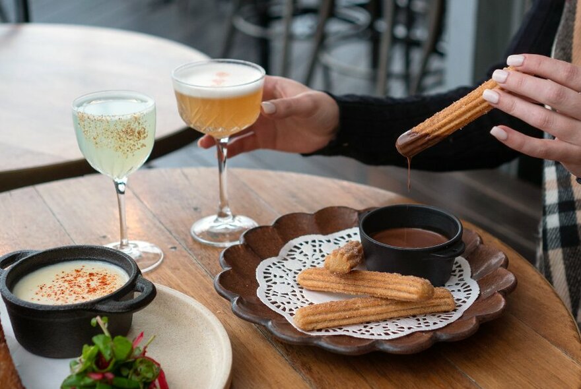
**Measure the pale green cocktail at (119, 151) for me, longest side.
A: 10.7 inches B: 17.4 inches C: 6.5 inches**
C

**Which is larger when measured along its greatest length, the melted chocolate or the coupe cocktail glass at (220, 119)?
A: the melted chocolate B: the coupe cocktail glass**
B

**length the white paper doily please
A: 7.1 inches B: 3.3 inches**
A

